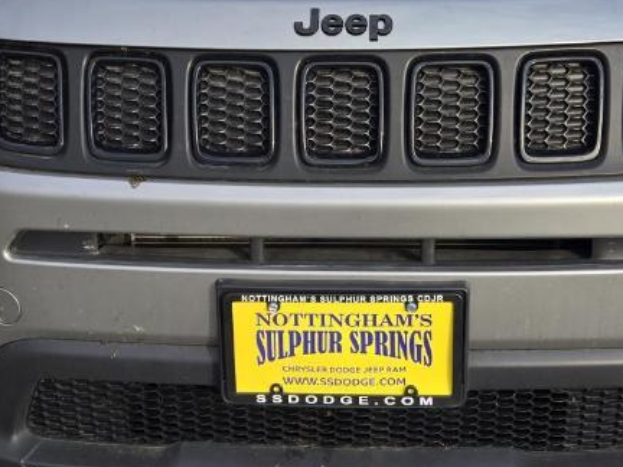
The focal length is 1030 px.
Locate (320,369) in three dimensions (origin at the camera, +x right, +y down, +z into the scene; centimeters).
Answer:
(2, 21, 165)

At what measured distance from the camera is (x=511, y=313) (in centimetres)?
159

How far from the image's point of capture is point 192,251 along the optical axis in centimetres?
166

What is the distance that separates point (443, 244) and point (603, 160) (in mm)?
278

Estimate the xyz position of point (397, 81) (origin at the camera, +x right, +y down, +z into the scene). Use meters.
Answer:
(0.13, -0.23, 1.56)

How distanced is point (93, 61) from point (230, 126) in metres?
0.24

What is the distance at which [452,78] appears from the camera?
62.4 inches

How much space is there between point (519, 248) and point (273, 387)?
45 cm

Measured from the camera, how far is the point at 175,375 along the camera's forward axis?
5.51ft

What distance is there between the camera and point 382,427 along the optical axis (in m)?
1.78

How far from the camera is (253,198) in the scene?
1.57 m

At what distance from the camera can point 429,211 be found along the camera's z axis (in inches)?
61.0

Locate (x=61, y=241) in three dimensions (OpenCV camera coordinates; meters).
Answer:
(-0.40, 0.01, 1.67)

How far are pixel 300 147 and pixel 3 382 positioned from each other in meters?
0.64

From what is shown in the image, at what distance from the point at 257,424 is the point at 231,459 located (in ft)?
0.25

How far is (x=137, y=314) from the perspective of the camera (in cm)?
165

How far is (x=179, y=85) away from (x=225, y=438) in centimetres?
62

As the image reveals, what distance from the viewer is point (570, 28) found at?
60.8 inches
